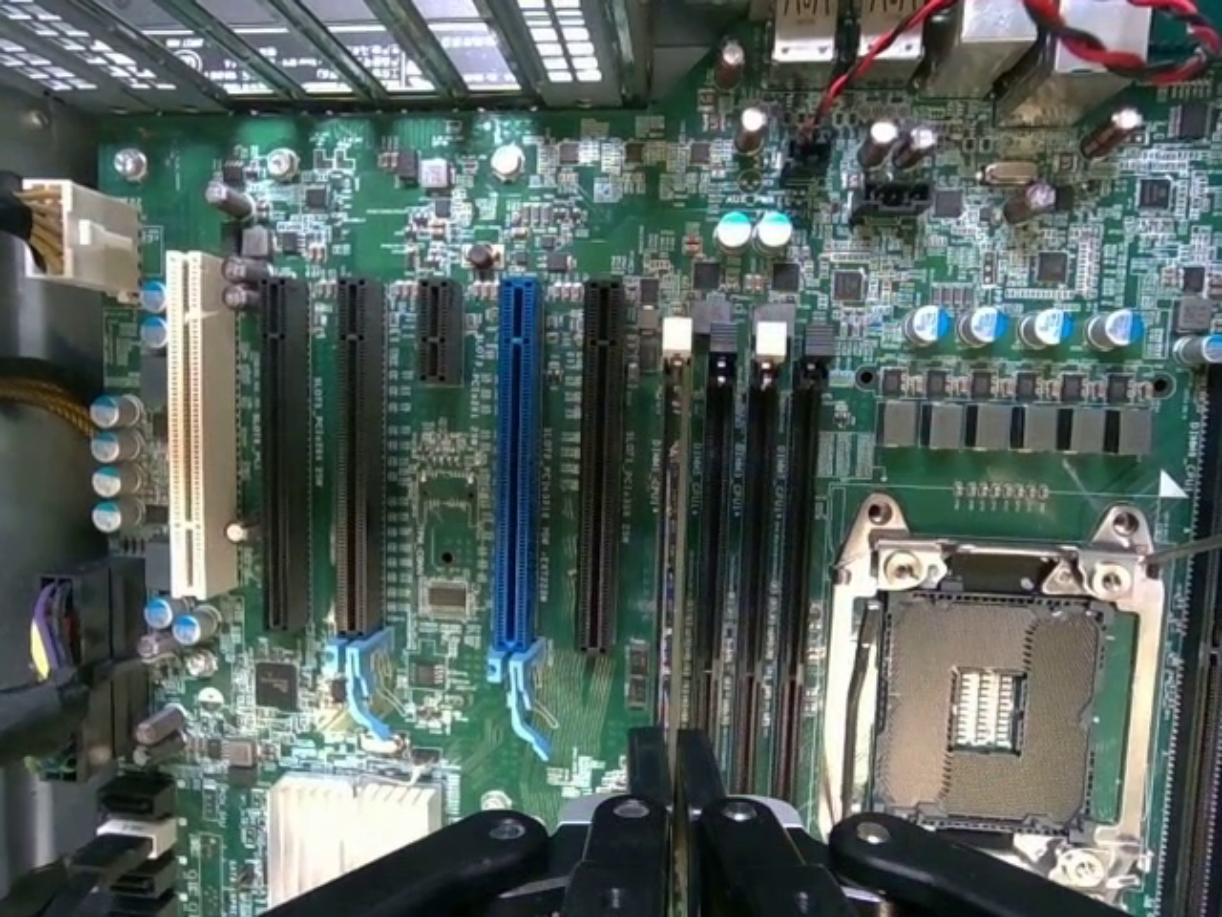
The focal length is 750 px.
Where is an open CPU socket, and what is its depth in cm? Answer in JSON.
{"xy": [993, 690], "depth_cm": 18.2}
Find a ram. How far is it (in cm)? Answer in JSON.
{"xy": [673, 554], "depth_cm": 18.7}
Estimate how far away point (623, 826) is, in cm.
9.5
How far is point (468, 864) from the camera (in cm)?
8.4
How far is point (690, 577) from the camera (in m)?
0.188
